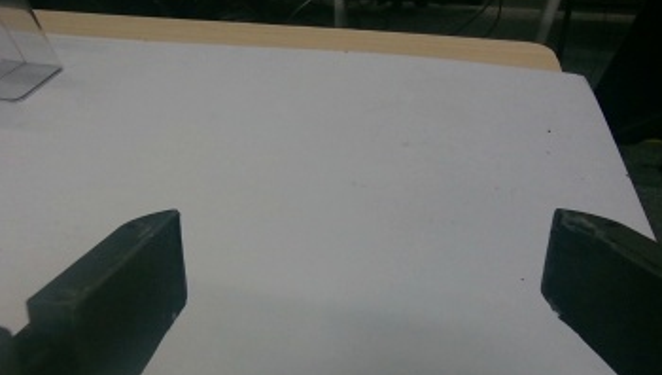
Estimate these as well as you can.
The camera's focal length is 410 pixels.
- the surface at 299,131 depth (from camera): 294 millimeters
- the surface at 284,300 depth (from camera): 200 millimeters
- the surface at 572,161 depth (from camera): 267 millimeters
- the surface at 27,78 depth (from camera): 337 millimeters
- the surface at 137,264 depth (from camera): 71 millimeters
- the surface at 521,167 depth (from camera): 264 millimeters
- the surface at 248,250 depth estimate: 221 millimeters
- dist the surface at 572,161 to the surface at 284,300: 203 millimeters
